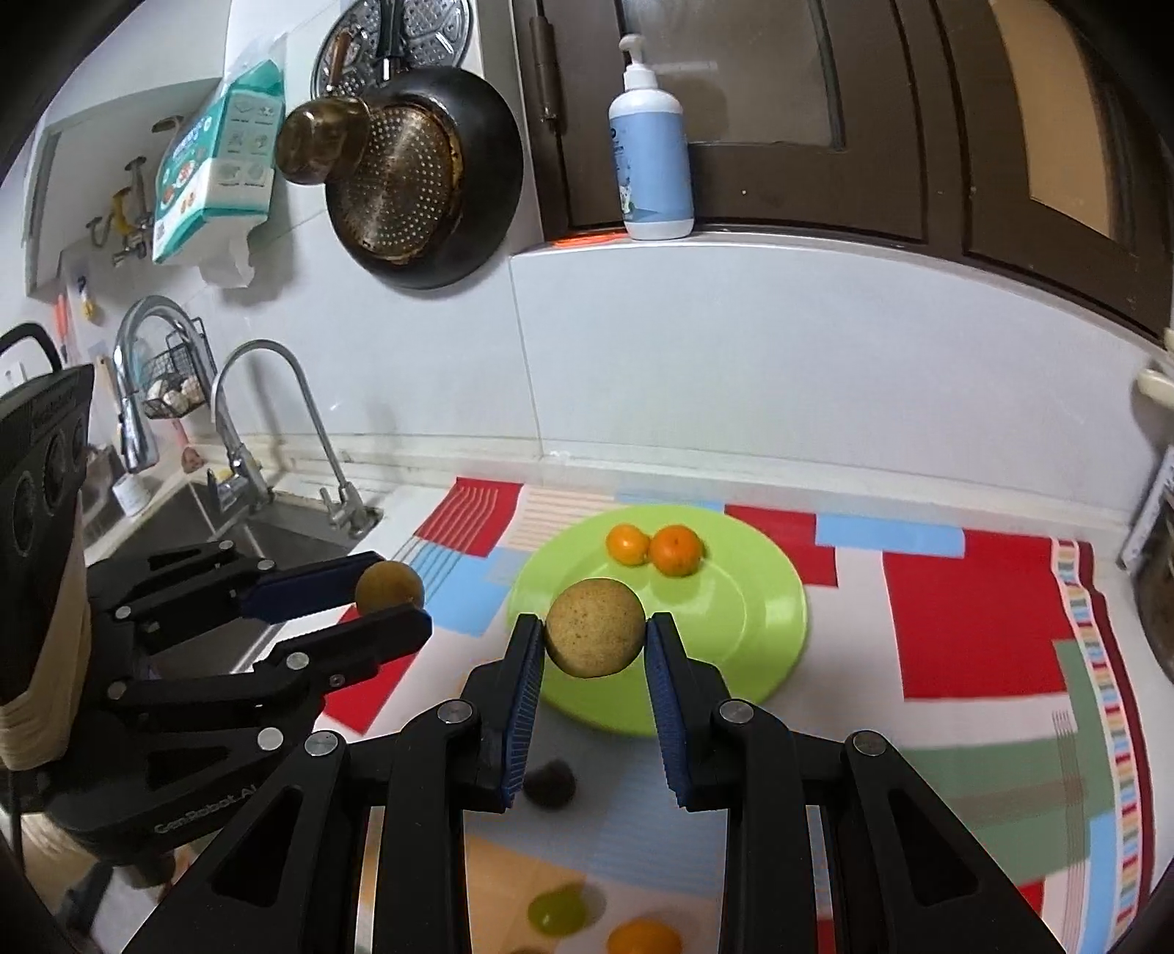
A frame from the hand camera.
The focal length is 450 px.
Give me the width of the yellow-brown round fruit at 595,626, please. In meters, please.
0.025 meters
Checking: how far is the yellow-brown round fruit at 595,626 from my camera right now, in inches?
4.3 inches
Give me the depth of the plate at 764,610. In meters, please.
0.304 meters
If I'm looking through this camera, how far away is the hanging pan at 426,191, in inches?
11.1 inches
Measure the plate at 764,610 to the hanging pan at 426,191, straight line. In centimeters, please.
41.8 centimeters
